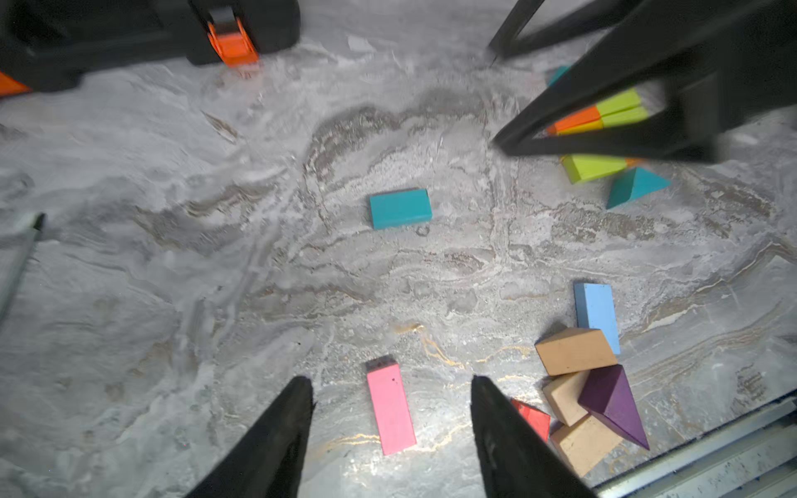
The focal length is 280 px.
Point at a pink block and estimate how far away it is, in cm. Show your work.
Location: (389, 414)
Edges: (373, 408), (406, 401)
Span in pixels = √((406 − 373)² + (408 − 401)²) = 34 px
Actual span ≈ 2.9 cm
Depth = focal length × actual span / span in pixels = 280 × 2.9 / 34 = 23.9 cm
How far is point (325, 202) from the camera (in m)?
0.292
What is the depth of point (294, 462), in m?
0.081
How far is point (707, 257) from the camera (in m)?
0.304
